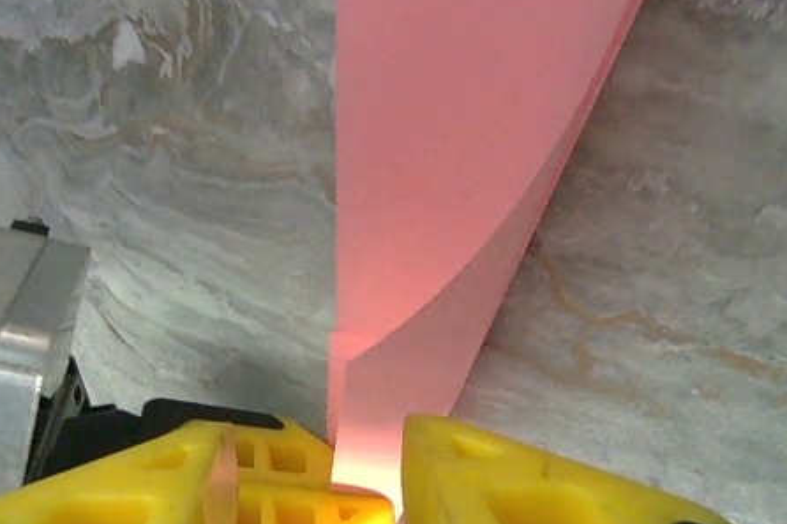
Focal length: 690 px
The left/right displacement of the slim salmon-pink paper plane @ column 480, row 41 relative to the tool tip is 0.039 metres right.
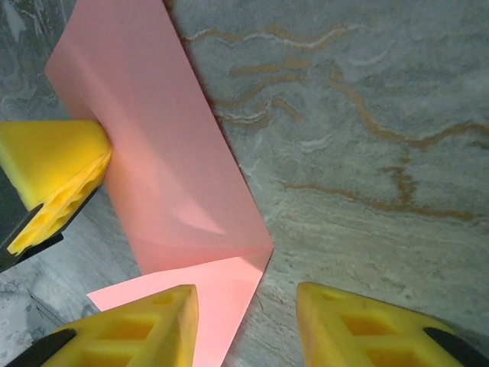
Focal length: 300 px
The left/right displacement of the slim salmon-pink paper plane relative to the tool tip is 0.047 metres left.
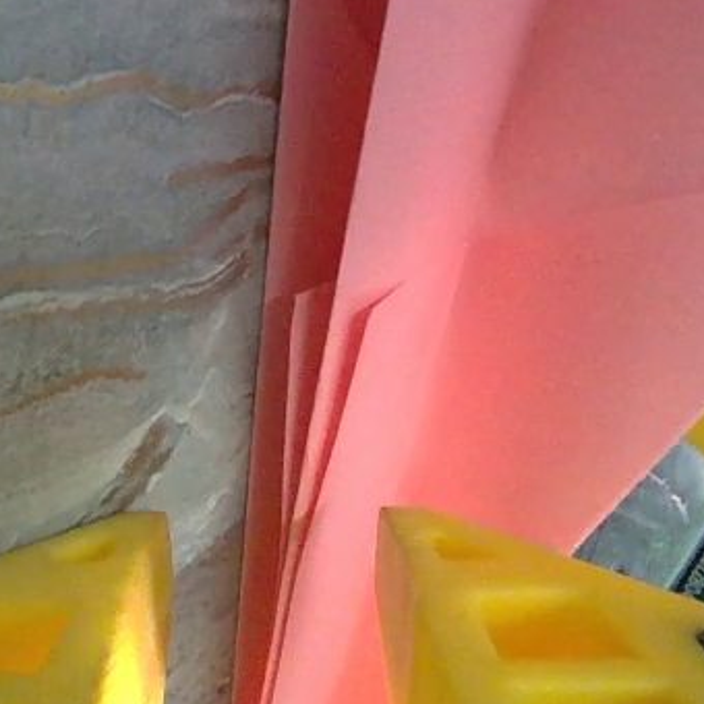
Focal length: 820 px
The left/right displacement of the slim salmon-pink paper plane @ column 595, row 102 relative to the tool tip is 0.043 metres right.
